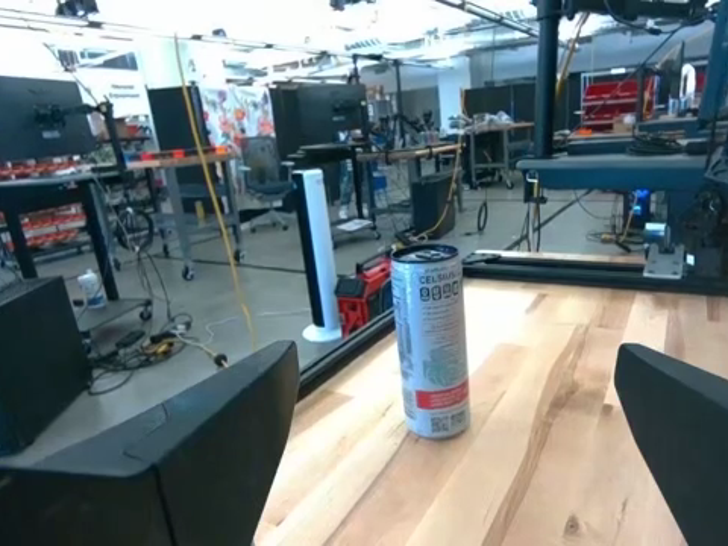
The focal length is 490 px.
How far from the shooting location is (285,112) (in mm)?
3791

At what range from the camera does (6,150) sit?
7.000 feet

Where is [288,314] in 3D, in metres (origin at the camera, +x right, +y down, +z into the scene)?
(-0.421, 0.240, 2.870)

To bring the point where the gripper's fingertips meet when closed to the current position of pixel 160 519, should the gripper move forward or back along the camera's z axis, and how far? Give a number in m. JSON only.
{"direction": "back", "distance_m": 0.047}

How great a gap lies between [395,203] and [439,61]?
1467mm

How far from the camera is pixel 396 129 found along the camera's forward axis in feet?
15.233

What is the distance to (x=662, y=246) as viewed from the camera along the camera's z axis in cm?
74.7

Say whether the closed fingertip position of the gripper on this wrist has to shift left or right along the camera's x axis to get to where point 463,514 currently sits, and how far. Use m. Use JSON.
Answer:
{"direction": "right", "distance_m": 0.047}

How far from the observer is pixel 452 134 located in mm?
4591

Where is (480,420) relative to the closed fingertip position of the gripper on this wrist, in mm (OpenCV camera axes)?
(83, 112, 323)

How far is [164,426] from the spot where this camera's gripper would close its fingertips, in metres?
0.062

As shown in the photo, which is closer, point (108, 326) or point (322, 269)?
point (322, 269)

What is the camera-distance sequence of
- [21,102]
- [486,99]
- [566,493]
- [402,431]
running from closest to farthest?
[566,493], [402,431], [21,102], [486,99]

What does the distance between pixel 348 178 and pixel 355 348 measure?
387.2cm

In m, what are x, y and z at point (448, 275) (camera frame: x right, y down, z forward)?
(0.065, 0.002, 0.371)

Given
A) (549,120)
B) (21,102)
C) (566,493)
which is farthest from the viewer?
(21,102)

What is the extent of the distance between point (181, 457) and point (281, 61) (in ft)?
17.909

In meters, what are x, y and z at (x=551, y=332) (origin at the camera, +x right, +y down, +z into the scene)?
(0.231, 0.074, 0.583)

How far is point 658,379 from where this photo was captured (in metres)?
0.086

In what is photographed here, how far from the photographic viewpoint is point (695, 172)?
66.5 cm

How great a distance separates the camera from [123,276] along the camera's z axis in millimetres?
3916

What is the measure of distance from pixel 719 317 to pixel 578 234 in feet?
9.986

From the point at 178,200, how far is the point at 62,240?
1336 mm

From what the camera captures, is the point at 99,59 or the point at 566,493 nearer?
the point at 566,493

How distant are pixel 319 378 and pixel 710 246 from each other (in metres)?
0.549

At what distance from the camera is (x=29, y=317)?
2.031m

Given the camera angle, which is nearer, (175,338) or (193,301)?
(175,338)
